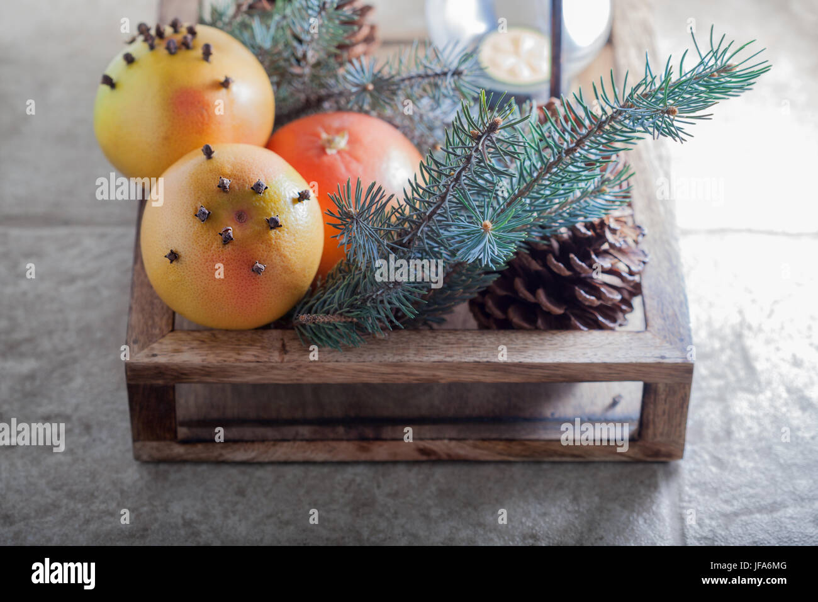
(1) I want to know how far the fir branch at <531, 184> is from the pine cone at <569, 279>. Give it in cm.
Solution: 7.7
(2) What's the minimum gripper opening that fits around the orange fruit at <231, 237> in cm?
Solution: 9.2
(3) What's the real length of the fir branch at <531, 184>, longest dimension in cm?
Solution: 25.7
(4) Before I go further, how long is the wooden crate side at <414, 359> in cm?
Solution: 28.6
